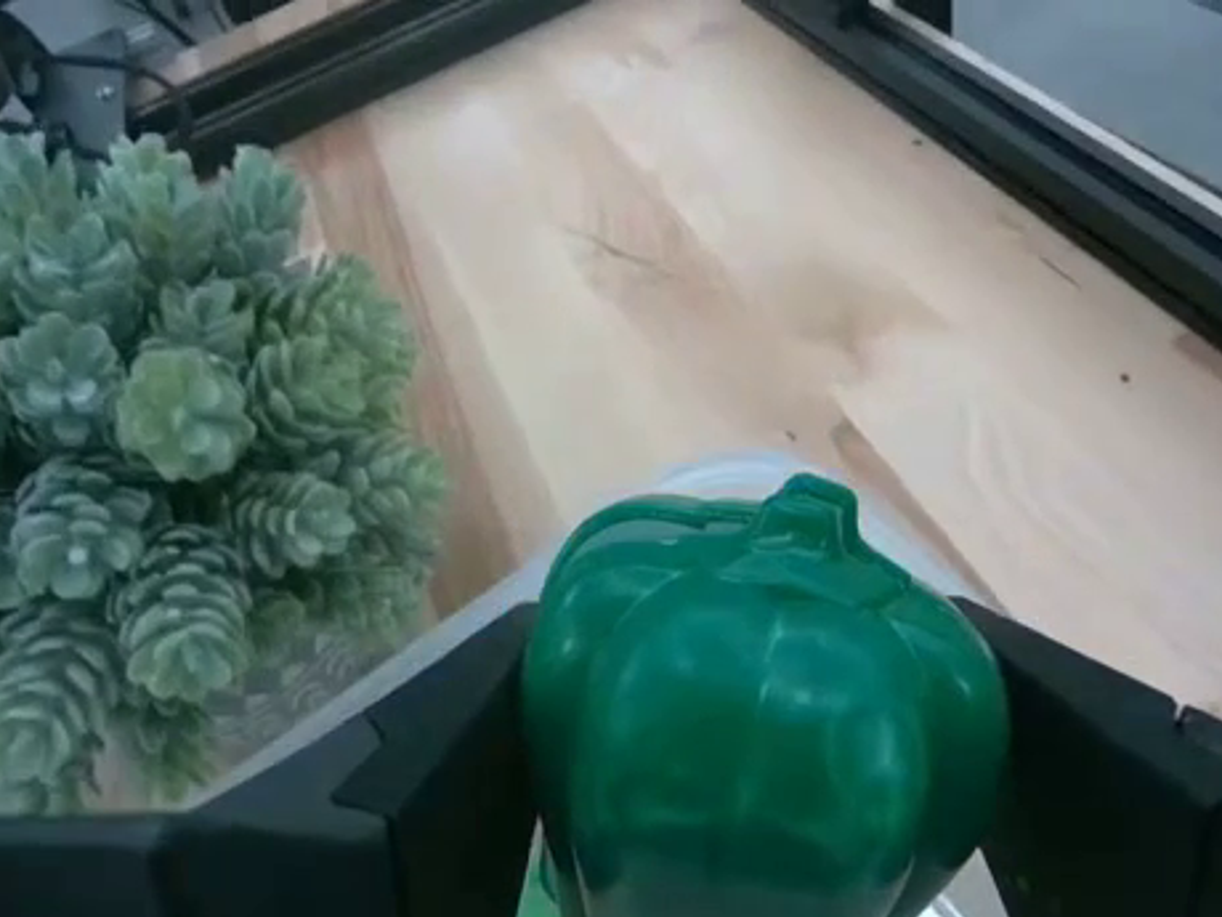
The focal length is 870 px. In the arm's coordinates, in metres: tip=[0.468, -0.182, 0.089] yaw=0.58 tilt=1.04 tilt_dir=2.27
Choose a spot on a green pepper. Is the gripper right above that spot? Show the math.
Green pepper: at (755, 697)
Going straight down, the gripper lands at: (742, 630)
Error right in the image ~ 0.004 m
Error up in the image ~ -0.024 m
Image right, in the arm's axes = (cos(yaw), sin(yaw)) = (cos(0.58), sin(0.58)) = (0.836, 0.548)
Image up, in the arm's axes = (-sin(yaw), cos(yaw)) = (-0.548, 0.836)
Move = error right * image right + error up * image up = 0.004 * (0.836, 0.548) + (-0.024) * (-0.548, 0.836) = (0.016, -0.018) m
Goal = tip + move = (0.468, -0.182) + (0.016, -0.018) = (0.484, -0.200) m
Distance to move = sqrt(0.016**2 + (-0.018)**2) = 0.024 m
Lined up (within 0.02 m)? 0.024 >= 0.02, so no
